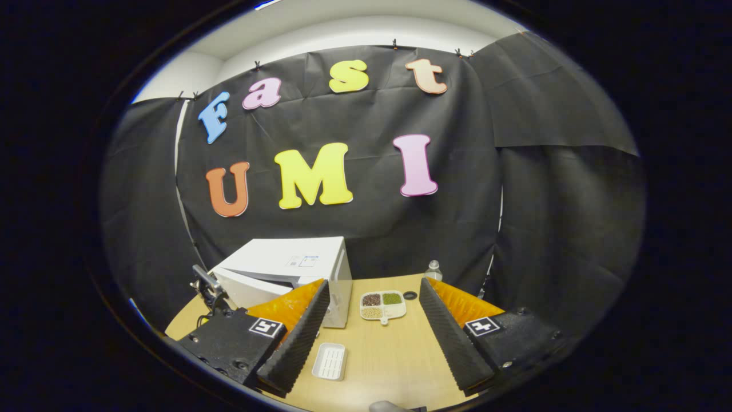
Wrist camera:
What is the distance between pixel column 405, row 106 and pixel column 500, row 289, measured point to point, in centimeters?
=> 118.7 cm
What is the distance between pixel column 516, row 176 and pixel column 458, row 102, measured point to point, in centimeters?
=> 48.3 cm
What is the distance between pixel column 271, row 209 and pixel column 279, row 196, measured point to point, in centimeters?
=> 8.8 cm
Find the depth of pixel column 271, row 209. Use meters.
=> 0.799 m
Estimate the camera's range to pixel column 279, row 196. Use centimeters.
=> 78.7 cm
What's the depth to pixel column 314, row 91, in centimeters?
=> 67.1 cm
